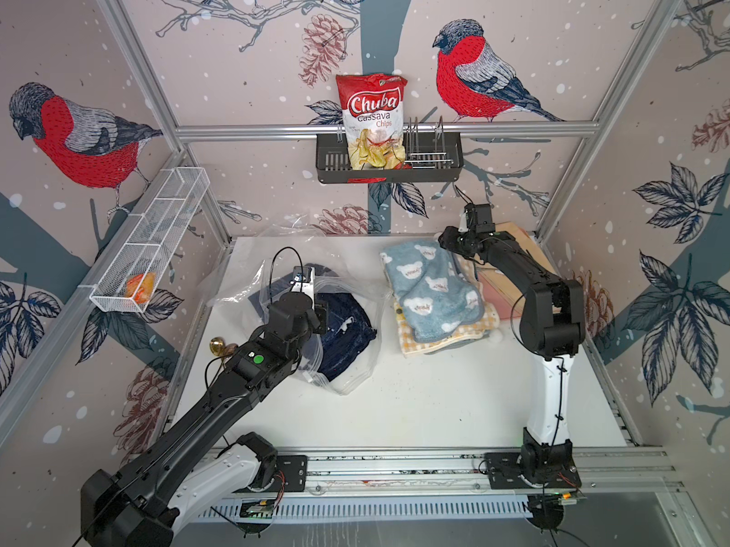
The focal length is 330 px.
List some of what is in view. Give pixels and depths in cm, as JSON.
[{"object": "white wire mesh basket", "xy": [129, 278], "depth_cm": 71.4}, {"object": "red cassava chips bag", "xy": [371, 103], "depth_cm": 83.1}, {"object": "orange item in basket", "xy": [141, 286], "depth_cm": 68.0}, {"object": "aluminium base rail", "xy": [581, 472], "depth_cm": 74.7}]
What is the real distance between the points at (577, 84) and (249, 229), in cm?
112.6
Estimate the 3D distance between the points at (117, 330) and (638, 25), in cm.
140.1
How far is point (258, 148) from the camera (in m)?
1.028
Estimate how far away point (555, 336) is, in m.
0.588
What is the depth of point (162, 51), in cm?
80.4
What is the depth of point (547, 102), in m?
0.928
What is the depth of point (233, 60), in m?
0.834
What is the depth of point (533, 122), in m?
0.953
